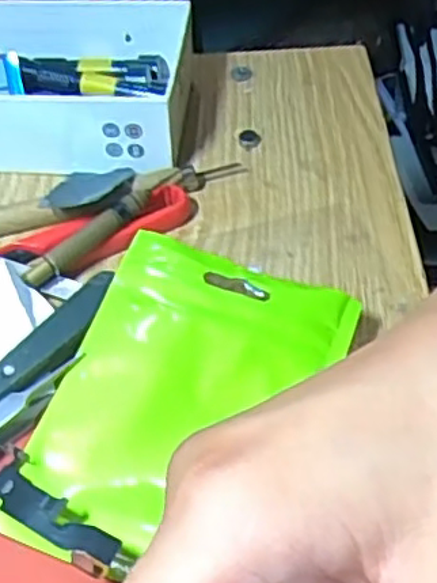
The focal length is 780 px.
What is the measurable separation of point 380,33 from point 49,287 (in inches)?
41.05

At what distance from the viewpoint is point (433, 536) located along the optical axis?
0.152m

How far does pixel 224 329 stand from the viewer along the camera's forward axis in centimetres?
26.4

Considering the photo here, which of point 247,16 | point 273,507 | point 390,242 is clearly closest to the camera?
point 273,507

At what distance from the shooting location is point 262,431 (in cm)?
16.8

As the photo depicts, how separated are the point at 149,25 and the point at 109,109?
7.6 cm

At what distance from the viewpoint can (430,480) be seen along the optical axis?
0.156 m

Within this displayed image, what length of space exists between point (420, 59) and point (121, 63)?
0.285 meters

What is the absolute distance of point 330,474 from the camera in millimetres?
155

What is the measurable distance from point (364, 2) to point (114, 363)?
1071mm

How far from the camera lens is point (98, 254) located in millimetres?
310

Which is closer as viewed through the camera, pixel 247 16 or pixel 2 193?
pixel 2 193

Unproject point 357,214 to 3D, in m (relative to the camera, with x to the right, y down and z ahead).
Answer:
(0.057, -0.032, 0.329)

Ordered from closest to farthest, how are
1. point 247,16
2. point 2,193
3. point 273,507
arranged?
point 273,507 → point 2,193 → point 247,16

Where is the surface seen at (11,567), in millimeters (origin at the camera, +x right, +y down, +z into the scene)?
(-59, 79, 217)

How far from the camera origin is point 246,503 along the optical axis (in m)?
0.154

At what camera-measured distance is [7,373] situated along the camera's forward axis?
0.254 m

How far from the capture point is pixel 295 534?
0.151 m

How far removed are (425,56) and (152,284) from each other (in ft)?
1.280

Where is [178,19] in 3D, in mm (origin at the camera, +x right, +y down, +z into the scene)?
(-19, -129, 377)

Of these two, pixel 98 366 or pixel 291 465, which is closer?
pixel 291 465

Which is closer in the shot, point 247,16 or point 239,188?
point 239,188

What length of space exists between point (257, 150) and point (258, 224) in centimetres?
5.0
